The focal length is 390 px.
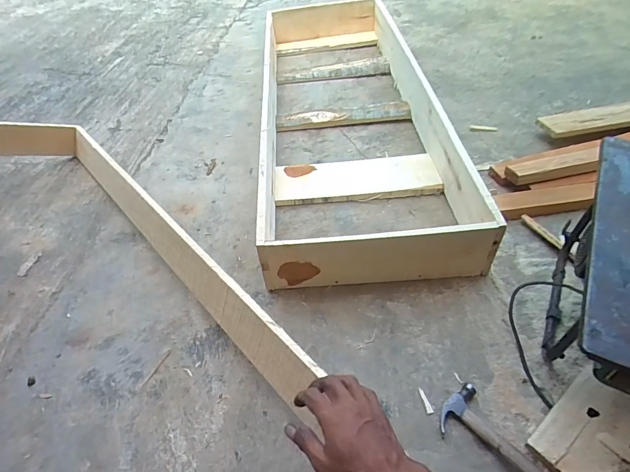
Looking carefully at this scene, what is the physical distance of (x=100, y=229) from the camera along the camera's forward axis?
3.263ft

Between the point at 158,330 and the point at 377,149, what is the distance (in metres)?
0.784

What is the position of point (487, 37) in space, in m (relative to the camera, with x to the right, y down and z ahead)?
(0.689, -0.798, 1.574)

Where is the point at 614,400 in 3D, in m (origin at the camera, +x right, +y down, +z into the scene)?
(0.469, 0.258, 0.626)

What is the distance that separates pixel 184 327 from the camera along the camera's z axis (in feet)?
2.604

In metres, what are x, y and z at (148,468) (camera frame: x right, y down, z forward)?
(-0.271, 0.377, 0.620)

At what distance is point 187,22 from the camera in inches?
77.15

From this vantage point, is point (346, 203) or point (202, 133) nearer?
point (346, 203)

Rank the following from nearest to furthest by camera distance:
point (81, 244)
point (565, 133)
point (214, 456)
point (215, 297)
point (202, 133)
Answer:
point (214, 456), point (215, 297), point (81, 244), point (565, 133), point (202, 133)

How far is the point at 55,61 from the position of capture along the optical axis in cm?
169.7

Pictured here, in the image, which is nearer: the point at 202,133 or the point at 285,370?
the point at 285,370

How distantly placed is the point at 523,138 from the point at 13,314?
4.552 ft

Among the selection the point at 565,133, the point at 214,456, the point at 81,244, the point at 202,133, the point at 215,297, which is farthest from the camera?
the point at 202,133

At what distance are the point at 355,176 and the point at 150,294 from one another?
598 millimetres

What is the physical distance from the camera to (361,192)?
1017 millimetres

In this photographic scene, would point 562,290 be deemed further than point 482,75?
No

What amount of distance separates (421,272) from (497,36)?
125.2 cm

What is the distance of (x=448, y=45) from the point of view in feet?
5.153

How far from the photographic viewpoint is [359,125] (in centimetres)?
126.2

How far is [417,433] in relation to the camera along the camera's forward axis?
2.103ft

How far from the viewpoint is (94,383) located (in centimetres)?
71.9

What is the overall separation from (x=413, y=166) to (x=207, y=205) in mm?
568

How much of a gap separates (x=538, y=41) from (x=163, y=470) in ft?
5.902
